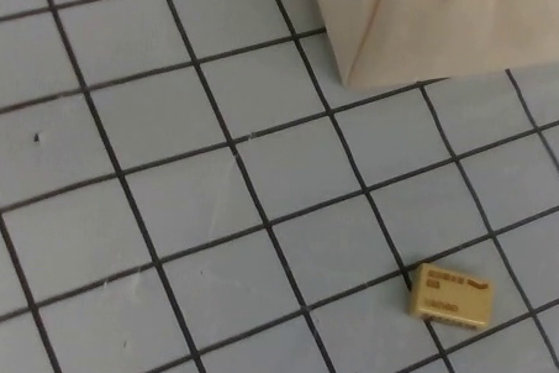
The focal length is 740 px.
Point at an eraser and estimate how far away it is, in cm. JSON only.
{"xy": [453, 295], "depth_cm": 32.7}
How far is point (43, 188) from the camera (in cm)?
30.8
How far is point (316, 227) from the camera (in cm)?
33.1
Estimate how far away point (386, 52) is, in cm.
32.1
